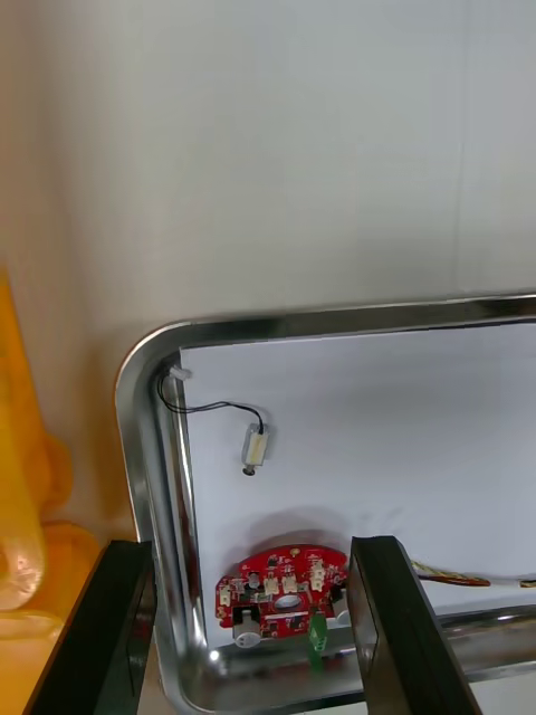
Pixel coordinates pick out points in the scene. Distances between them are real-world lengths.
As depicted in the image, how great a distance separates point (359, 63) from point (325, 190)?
5.9 cm

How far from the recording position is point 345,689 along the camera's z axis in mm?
274

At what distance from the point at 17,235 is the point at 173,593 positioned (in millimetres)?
211

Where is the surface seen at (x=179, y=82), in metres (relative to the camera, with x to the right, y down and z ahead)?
(-0.035, -0.119, 0.196)

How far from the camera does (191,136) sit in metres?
0.203

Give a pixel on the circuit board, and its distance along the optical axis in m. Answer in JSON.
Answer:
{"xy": [280, 585], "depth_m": 0.264}

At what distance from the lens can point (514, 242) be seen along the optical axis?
23.7 cm

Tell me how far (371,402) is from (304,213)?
111 mm

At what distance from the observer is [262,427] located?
24.2 centimetres

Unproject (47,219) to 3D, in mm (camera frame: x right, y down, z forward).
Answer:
(-99, -60, 206)

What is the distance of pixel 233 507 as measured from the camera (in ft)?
0.848

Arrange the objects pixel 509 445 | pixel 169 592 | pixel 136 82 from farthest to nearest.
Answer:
pixel 509 445 → pixel 169 592 → pixel 136 82

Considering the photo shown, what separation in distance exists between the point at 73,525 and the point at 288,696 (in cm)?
17.4

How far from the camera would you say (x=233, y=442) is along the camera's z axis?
24.6cm

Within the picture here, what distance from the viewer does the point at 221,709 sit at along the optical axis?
26.7cm

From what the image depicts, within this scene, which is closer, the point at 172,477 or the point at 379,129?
the point at 379,129

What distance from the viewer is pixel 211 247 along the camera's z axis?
218 mm

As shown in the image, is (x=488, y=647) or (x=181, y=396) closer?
(x=181, y=396)
